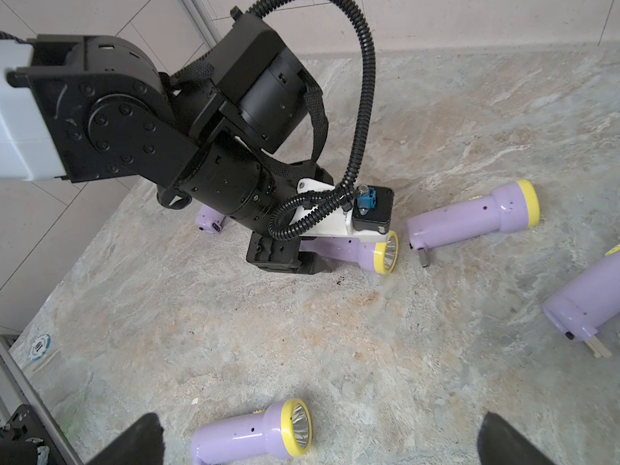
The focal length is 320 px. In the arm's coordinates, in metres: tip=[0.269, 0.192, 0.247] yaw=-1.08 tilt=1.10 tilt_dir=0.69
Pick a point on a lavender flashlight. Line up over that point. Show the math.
Lavender flashlight: pixel (277, 433)
Going straight down, the gripper lands at: (416, 464)
Gap right in the image ~ -0.114 m
Gap up in the image ~ 0.022 m
Image right, in the arm's axes = (cos(yaw), sin(yaw)) = (cos(-1.08), sin(-1.08)) = (0.471, -0.882)
Image up, in the arm's axes = (-sin(yaw), cos(yaw)) = (0.882, 0.471)
Move = gap right * image right + gap up * image up = -0.114 * (0.471, -0.882) + 0.022 * (0.882, 0.471) = (-0.034, 0.111) m
Goal = tip + move = (0.269, 0.192) + (-0.034, 0.111) = (0.235, 0.303) m
Distance to move = sqrt((-0.034)**2 + 0.111**2) = 0.116 m
Lined up before the move (within 0.02 m)? 0.116 >= 0.02, so no
